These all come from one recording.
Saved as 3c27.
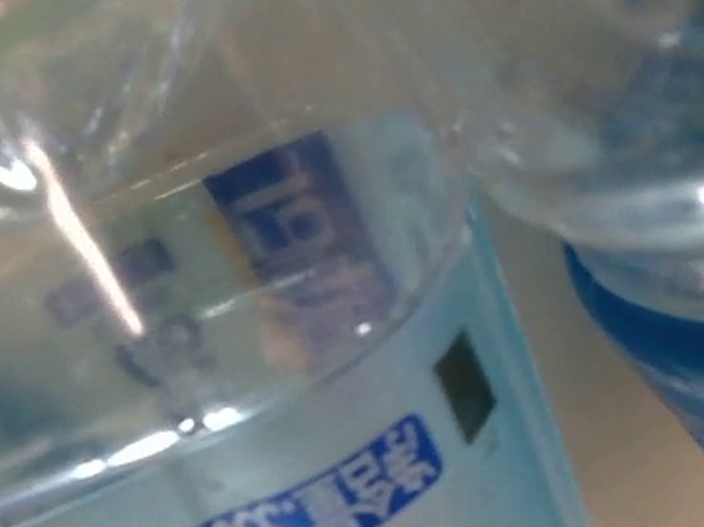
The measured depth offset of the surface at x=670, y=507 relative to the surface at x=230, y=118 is 25 millimetres.
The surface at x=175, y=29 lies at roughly 84 millimetres from the camera.
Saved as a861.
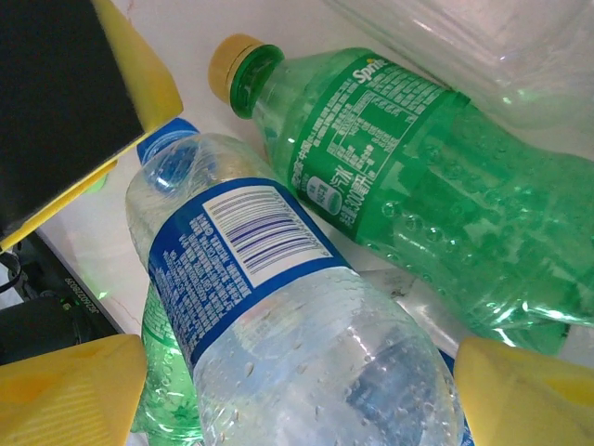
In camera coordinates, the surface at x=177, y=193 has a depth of 115 millimetres.
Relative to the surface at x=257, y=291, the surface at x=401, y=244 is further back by 25 millimetres.
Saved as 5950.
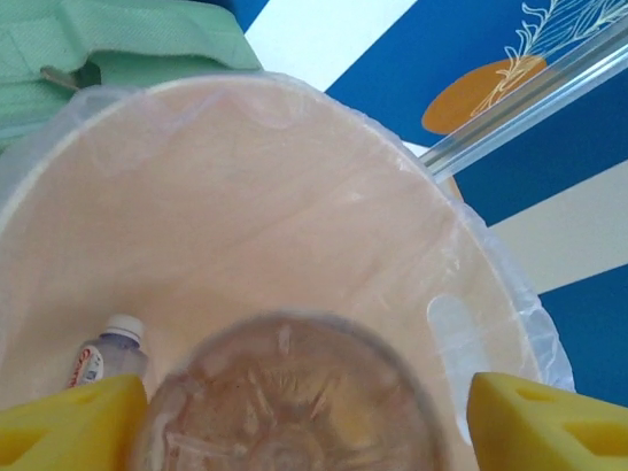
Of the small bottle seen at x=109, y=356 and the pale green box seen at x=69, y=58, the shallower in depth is the pale green box.
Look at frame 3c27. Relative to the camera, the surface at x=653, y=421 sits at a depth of 107 millimetres.
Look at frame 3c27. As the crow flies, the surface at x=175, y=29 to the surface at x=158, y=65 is 4 millimetres.
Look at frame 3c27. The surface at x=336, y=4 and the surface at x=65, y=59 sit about 31 millimetres from each other.
